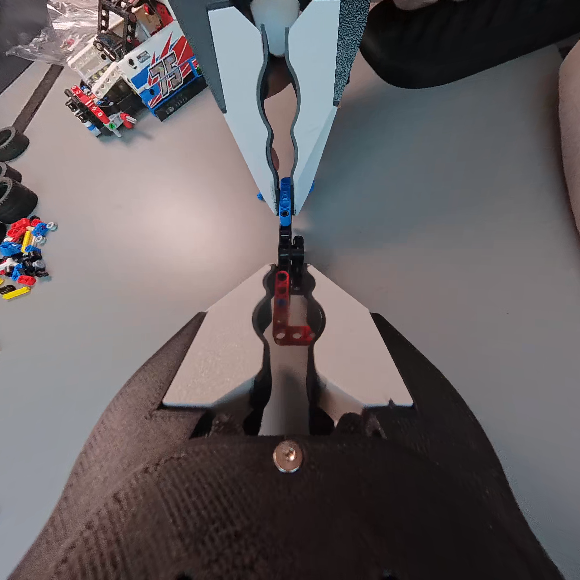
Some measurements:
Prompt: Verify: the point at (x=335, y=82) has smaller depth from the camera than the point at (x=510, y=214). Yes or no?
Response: Yes

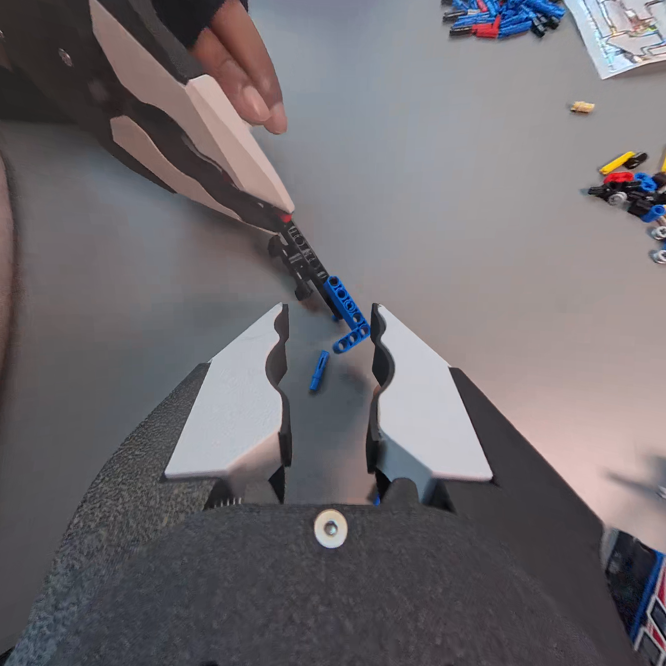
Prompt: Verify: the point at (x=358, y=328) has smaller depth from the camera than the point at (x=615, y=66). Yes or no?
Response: Yes

